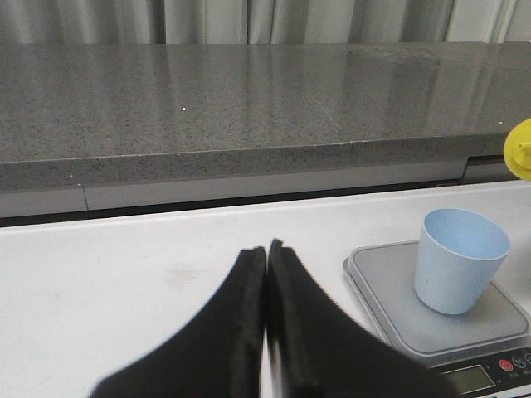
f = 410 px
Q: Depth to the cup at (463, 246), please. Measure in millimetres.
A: It's 399 mm away.
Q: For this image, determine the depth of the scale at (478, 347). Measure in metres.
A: 0.368 m or so.
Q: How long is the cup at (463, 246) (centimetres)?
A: About 10.0 cm, I think.
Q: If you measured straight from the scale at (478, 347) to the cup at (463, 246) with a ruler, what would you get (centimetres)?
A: Straight line: 9.1 cm.
